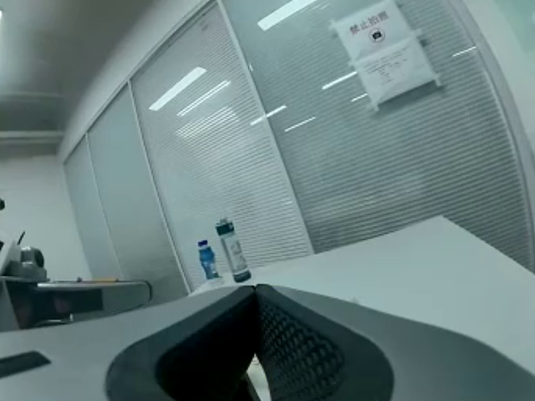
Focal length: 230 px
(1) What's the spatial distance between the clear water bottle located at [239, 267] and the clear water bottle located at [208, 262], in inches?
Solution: 5.2 in
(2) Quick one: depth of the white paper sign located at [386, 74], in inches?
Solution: 38.0 in
